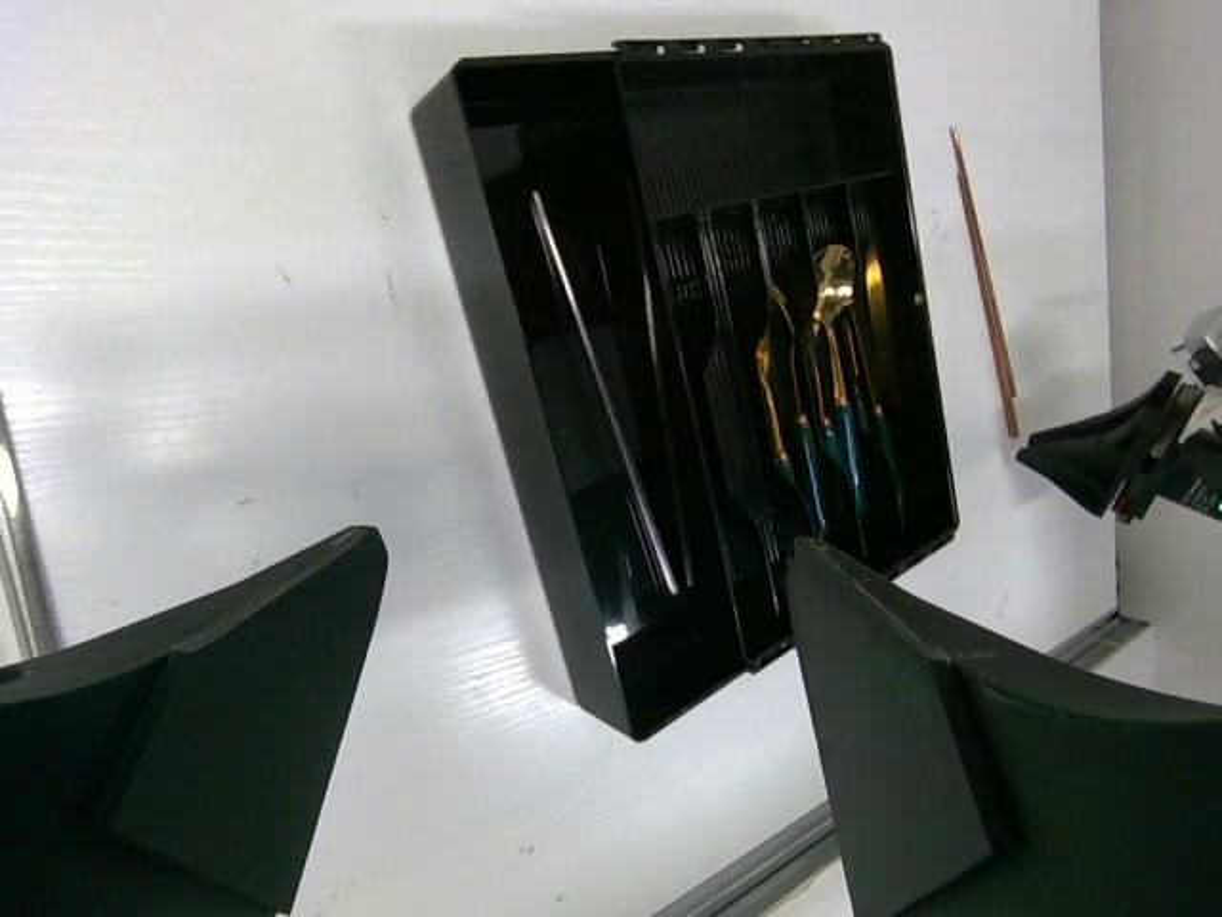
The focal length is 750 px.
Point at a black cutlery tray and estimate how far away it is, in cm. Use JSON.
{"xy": [694, 170], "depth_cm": 43.1}
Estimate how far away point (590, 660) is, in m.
0.377
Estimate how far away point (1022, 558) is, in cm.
67.4
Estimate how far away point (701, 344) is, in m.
0.417
